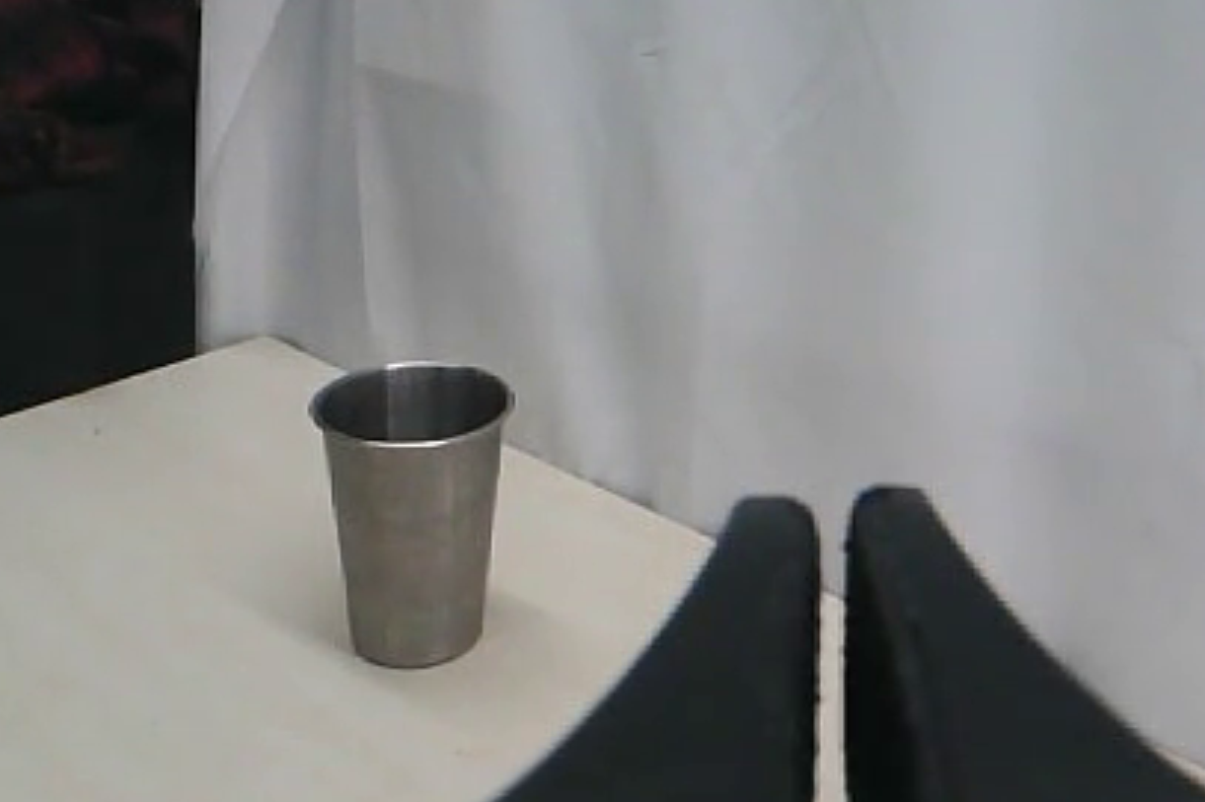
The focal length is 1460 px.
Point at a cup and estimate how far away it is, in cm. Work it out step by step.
Pixel: (410, 433)
Edges: (411, 365), (411, 667)
Span in the image = 667 - 365 = 302 px
True span ~ 14.1 cm
Distance from the camera = focal length * true span / span in the image = 1460 * 14.1 / 302 = 68.2 cm
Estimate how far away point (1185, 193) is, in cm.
61.5
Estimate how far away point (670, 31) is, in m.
0.748
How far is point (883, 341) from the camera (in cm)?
71.9
